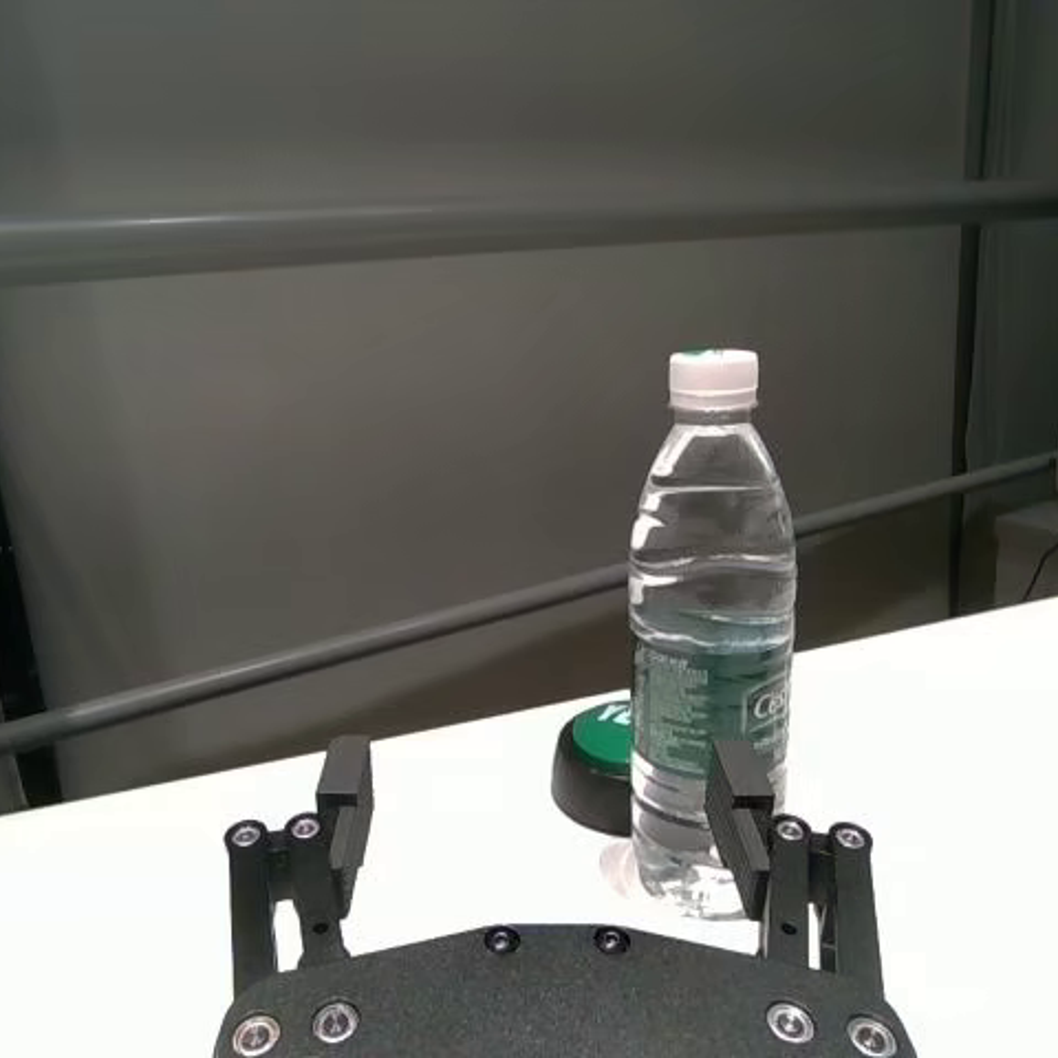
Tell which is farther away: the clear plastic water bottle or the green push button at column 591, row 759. The green push button
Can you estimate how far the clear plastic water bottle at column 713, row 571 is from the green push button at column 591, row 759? 5.7 inches
